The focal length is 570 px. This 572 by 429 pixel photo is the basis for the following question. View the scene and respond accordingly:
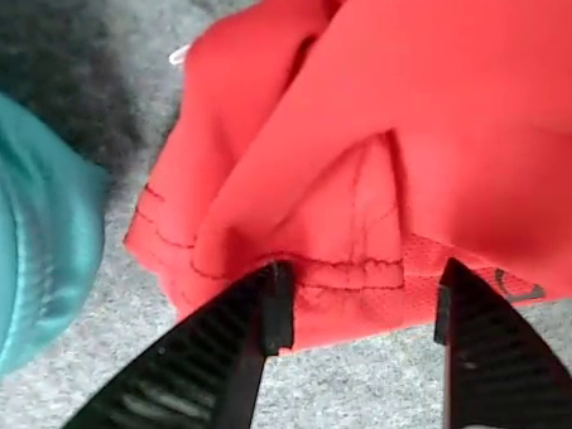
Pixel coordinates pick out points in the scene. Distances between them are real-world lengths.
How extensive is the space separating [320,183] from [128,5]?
2.41 inches

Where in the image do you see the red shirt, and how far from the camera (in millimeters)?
[494,106], 130 millimeters

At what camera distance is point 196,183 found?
141mm

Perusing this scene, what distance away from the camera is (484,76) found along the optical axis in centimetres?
12.7

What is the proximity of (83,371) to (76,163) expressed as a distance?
9.6 cm

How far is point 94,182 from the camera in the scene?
13.4cm

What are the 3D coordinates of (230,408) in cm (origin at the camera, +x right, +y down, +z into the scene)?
(-0.9, 3.1, 9.5)

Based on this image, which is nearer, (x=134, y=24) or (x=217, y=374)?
(x=217, y=374)

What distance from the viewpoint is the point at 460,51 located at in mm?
125

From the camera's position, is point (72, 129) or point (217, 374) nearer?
point (217, 374)

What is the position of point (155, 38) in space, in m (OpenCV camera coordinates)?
(-0.031, -0.042, 0.137)

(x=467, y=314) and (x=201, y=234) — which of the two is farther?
(x=201, y=234)

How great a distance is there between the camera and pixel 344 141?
137 mm

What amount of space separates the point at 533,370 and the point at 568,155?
65 millimetres

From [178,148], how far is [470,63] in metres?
0.071

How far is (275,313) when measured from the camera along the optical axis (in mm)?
123

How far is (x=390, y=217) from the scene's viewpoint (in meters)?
0.143

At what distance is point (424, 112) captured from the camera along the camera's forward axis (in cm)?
13.3
